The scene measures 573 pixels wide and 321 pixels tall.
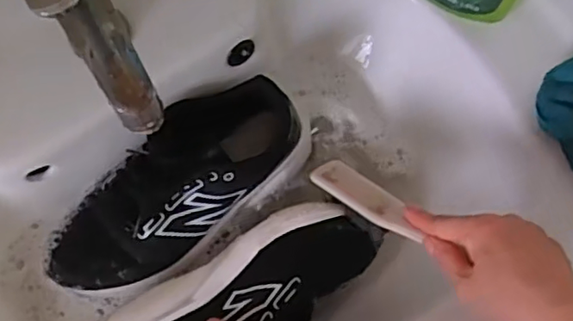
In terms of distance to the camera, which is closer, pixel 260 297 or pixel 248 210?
pixel 260 297

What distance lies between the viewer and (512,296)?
0.381 meters

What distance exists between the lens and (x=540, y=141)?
0.523 metres

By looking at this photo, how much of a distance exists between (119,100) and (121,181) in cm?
19.6

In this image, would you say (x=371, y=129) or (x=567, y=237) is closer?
(x=567, y=237)

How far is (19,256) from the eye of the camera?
573mm

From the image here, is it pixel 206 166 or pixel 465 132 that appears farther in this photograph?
pixel 465 132

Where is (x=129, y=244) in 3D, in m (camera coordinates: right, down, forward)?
(-0.140, 0.076, 0.539)

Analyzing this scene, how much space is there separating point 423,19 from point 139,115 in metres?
0.315

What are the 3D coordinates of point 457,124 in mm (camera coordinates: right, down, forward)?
(162, -34, 569)

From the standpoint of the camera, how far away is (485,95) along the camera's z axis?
0.544 meters

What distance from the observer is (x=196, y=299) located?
507 mm

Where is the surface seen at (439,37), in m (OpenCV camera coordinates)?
(0.143, -0.115, 0.563)

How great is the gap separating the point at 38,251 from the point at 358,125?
33.7 centimetres

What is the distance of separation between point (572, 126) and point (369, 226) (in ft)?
0.626

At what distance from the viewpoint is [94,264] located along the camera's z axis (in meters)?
0.537

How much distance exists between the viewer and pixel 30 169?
51.7cm

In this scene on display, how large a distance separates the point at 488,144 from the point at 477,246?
0.167 m

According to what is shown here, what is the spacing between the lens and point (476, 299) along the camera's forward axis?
1.318 feet

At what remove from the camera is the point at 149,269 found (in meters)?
0.540

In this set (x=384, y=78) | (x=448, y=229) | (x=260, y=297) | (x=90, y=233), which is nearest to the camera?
(x=448, y=229)

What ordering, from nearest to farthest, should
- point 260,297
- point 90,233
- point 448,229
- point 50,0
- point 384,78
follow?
point 50,0
point 448,229
point 260,297
point 90,233
point 384,78

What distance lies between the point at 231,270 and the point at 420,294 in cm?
16.5
